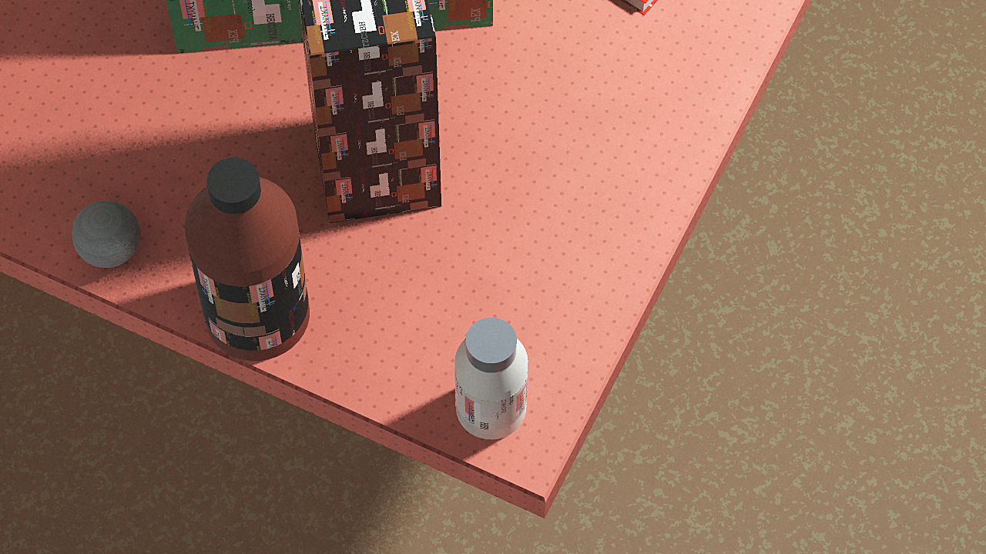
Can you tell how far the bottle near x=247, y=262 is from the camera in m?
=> Approx. 1.45 m.
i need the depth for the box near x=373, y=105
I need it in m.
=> Approx. 1.48 m.
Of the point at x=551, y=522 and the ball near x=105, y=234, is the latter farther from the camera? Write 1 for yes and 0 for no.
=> 0
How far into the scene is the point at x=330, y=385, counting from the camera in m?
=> Approx. 1.55 m.
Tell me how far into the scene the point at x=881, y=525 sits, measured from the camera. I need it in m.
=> Approx. 2.17 m.
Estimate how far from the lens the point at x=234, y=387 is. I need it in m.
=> Approx. 2.23 m.
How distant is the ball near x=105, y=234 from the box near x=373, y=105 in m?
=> Approx. 0.20 m.
